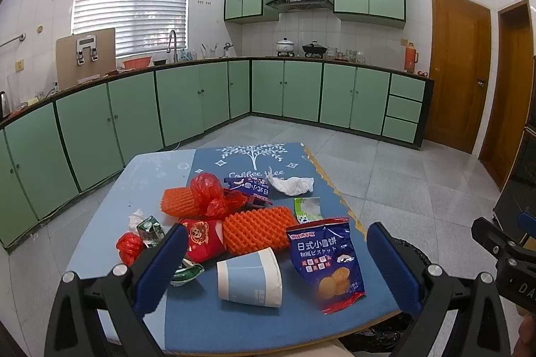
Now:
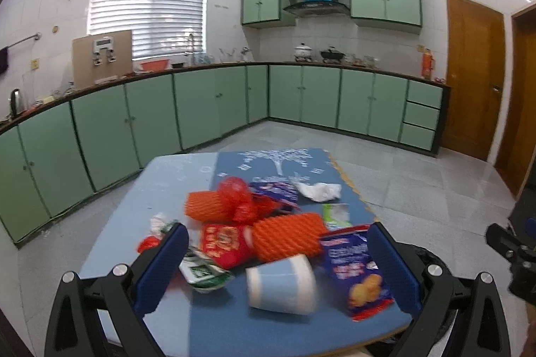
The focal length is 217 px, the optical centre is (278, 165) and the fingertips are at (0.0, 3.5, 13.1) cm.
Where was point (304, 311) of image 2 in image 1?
[274, 303]
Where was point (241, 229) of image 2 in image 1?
[212, 224]
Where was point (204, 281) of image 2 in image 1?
[177, 274]
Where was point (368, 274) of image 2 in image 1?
[337, 267]
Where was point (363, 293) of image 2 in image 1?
[332, 286]
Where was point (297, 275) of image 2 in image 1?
[265, 268]
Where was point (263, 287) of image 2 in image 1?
[231, 279]
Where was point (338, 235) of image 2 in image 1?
[307, 228]
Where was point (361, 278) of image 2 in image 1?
[329, 271]
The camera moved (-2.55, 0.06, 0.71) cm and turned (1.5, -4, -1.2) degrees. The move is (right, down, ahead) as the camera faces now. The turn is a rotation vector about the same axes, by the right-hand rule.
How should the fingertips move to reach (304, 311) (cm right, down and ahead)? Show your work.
In image 1: (274, 303)
Lens distortion: too large to triangulate
Estimated depth ≈ 21.5 cm
Right of the camera ≈ 3.1 cm
Down from the camera ≈ 17.5 cm
Offset = (right, down, depth) - fingertips = (3.1, 17.5, 21.5) - (0.0, 3.5, 13.1) = (3.1, 14.0, 8.4) cm
Between the fingers? no
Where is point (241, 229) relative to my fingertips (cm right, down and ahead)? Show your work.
In image 1: (212, 224)
Lens distortion: too large to triangulate
Estimated depth ≈ 30.4 cm
Right of the camera ≈ -5.5 cm
Down from the camera ≈ 9.4 cm
Offset = (right, down, depth) - fingertips = (-5.5, 9.4, 30.4) - (0.0, 3.5, 13.1) = (-5.5, 5.9, 17.3) cm
Between the fingers? no
